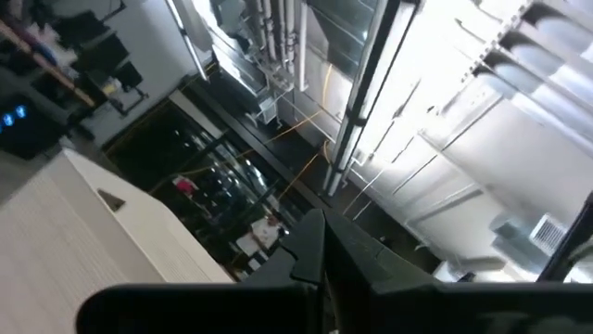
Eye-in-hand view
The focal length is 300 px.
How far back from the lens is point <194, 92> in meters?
5.10 m
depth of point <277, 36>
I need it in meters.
3.41 m
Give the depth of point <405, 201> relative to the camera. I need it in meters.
3.92 m
